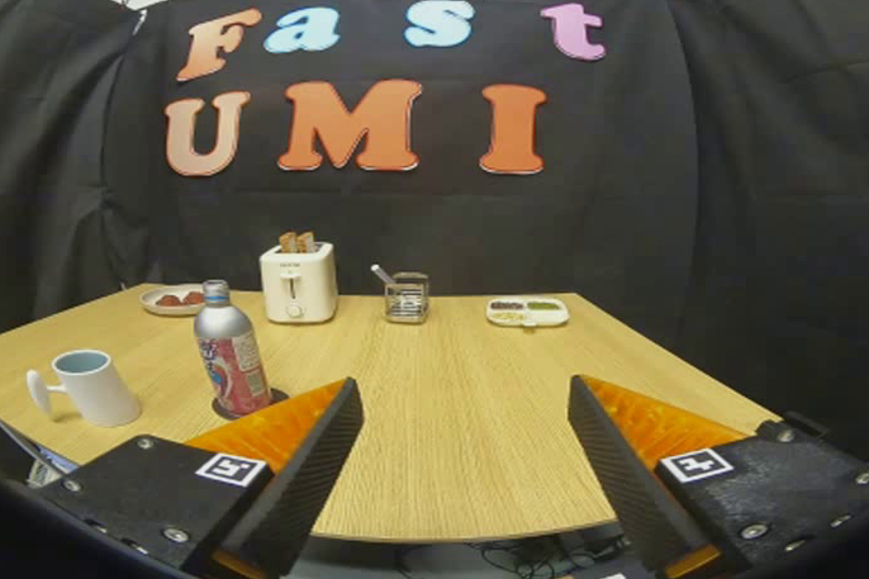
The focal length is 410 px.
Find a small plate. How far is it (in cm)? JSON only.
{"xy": [180, 290], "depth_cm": 82.5}
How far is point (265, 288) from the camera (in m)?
0.723
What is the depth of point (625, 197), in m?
0.958
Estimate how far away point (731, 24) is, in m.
0.702
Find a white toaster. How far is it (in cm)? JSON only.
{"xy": [298, 274], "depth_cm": 71.6}
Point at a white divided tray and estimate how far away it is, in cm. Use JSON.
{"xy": [518, 309], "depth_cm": 83.7}
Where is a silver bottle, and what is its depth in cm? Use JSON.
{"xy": [224, 335], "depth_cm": 33.0}
